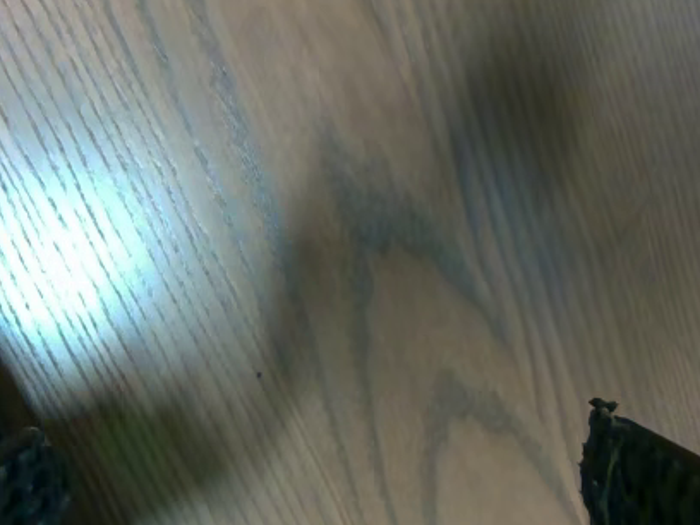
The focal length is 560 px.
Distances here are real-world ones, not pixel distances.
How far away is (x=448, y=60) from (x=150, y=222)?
0.443 feet

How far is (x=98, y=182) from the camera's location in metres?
0.207

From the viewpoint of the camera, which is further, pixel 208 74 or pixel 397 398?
pixel 397 398

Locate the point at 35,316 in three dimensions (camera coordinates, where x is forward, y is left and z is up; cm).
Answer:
(20.9, 12.2, -2.1)

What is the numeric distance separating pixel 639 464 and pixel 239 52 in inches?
7.41

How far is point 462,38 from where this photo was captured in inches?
8.90

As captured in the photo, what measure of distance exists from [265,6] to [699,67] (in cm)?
18.9

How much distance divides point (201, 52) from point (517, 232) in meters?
0.148

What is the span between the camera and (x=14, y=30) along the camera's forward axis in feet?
0.636

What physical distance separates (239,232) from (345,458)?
108 millimetres

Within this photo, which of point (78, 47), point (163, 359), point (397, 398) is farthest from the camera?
point (397, 398)

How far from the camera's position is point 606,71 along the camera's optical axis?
0.240 m

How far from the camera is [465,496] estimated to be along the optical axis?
25.6 centimetres

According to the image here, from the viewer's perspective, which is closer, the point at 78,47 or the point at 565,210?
the point at 78,47

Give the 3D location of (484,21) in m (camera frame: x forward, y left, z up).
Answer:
(0.227, -0.054, 0.097)

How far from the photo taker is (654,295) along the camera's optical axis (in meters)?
0.260

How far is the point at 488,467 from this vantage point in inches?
10.07

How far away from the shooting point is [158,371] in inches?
8.71

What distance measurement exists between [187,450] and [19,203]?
0.387 feet

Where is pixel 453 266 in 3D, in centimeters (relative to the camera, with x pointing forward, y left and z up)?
(23.9, -4.4, -0.2)

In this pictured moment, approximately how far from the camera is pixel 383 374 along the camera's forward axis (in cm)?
24.0

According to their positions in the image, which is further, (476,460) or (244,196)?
(476,460)

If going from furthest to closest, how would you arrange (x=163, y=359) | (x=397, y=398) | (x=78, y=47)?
1. (x=397, y=398)
2. (x=163, y=359)
3. (x=78, y=47)
